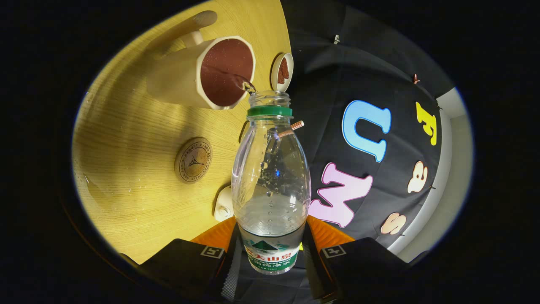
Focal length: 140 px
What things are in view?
A clear bottle, a white mug, a round coaster, colourful letters, a black cloth and a wooden surface are in view.
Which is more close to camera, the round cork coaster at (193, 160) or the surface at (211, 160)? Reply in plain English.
The round cork coaster at (193, 160) is nearer the lens.
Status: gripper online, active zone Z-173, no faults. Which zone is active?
Z-173
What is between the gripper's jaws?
a clear bottle
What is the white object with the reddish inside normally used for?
holding drinks
